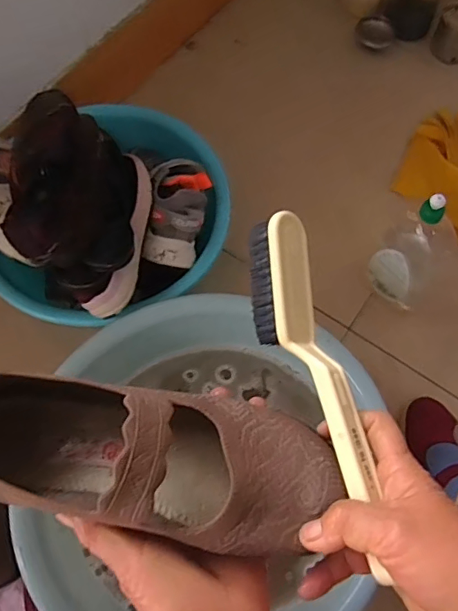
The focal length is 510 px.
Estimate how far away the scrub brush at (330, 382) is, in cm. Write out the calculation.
Edge pixels: (271, 215), (359, 501)
True span parallel to the image plane ≈ 19.0 cm
Apparent span = √((359 - 271)² + (501 - 215)²) = 299 px
Depth = focal length · true span / apparent span = 510 · 19.0 / 299 = 32.4 cm
